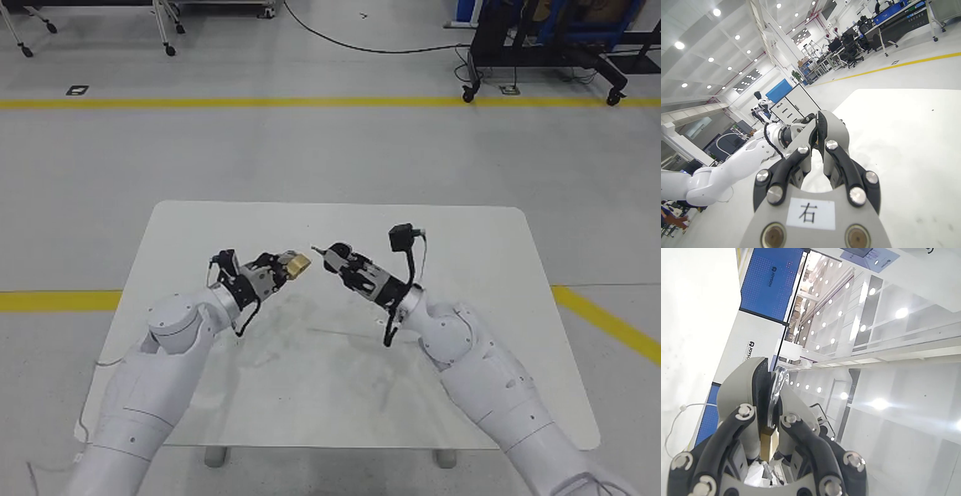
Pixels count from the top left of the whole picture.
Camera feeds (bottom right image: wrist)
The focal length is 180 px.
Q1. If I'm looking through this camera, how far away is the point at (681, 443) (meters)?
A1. Roughly 0.47 metres.

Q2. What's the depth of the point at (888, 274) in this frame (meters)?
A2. Roughly 3.36 metres.

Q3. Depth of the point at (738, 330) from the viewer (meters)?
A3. Roughly 2.96 metres.

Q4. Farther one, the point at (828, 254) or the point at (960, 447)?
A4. The point at (960, 447).

